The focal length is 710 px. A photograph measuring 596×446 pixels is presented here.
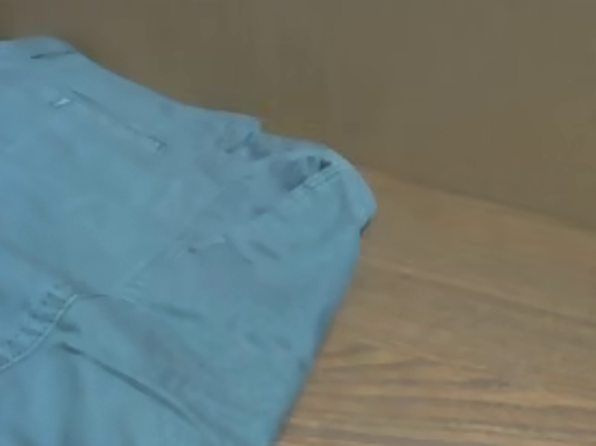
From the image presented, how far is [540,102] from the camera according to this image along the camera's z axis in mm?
559

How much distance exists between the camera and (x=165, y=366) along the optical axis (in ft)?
0.918

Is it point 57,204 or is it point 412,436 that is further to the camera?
point 57,204

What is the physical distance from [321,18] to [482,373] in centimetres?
31.0

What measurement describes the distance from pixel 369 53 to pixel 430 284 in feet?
0.673

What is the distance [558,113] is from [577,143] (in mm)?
33

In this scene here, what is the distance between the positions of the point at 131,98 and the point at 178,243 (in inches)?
7.12

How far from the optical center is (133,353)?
274 millimetres

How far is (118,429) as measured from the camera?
24.6cm

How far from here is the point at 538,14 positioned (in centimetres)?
52.5

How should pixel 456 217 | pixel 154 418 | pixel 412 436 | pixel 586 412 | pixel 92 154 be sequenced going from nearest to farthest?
pixel 154 418, pixel 412 436, pixel 586 412, pixel 92 154, pixel 456 217

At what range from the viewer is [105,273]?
1.175ft

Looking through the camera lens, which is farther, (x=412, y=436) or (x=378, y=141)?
(x=378, y=141)

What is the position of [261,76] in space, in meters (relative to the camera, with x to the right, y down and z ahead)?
(-0.027, -0.118, 0.598)

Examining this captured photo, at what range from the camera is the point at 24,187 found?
0.392 meters

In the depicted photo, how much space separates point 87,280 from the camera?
1.149ft

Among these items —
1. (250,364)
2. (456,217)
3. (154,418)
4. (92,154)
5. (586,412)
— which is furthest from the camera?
(456,217)

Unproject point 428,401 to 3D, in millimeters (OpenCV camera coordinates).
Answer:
(69, 95, 366)

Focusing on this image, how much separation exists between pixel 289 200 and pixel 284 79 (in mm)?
183

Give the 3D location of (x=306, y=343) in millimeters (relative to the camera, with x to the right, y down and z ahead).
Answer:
(5, 57, 337)

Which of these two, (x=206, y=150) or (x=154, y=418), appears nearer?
(x=154, y=418)

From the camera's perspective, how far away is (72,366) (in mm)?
264

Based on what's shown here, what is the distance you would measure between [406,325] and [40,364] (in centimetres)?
22.2
